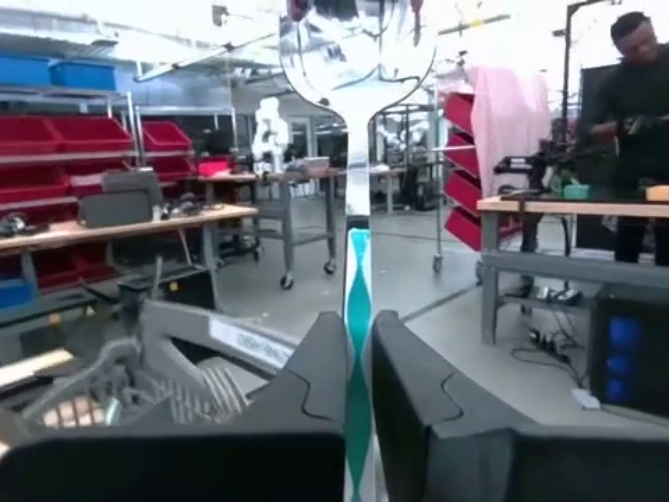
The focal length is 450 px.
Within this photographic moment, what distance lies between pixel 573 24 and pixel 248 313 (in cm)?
280.5

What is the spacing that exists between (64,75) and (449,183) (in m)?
3.19

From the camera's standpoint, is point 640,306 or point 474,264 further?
point 474,264

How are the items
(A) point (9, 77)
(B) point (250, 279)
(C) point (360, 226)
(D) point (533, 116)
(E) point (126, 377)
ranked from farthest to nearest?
(B) point (250, 279), (D) point (533, 116), (A) point (9, 77), (E) point (126, 377), (C) point (360, 226)

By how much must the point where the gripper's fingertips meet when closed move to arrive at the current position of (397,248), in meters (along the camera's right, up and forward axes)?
(0.665, 0.040, 4.764)

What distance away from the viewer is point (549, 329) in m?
2.58

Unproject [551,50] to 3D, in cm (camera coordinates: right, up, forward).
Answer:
(161.6, 149.7, 343.8)

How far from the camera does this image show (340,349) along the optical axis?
3.28 inches

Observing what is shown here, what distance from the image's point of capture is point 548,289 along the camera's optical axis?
101.74 inches

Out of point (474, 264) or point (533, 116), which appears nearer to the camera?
point (533, 116)

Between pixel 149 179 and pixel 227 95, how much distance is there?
254.0cm

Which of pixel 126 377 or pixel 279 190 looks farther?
pixel 279 190

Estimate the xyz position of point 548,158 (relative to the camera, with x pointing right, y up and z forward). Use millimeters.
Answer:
(1200, 522, 2592)

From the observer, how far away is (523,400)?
6.618 ft

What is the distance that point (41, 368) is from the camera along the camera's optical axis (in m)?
0.63

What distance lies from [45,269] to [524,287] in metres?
3.18

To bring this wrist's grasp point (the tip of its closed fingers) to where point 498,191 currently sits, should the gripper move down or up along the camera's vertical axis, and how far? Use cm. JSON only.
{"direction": "up", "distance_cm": 36.9}

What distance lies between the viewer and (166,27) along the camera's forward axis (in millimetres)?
4526

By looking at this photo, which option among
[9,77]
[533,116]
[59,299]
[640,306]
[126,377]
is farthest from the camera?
[533,116]

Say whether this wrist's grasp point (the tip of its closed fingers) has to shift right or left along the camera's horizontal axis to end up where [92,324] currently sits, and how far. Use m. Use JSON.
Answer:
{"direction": "left", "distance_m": 1.208}

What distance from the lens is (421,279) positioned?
379.7cm

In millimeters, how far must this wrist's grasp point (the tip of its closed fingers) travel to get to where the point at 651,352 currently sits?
2158

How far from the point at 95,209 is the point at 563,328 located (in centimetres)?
290.3

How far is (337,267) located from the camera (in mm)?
4261

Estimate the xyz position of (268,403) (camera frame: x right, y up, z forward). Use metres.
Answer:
(-0.009, -0.021, 0.062)

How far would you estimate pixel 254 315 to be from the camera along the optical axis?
3.15 m

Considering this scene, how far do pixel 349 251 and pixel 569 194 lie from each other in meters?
2.46
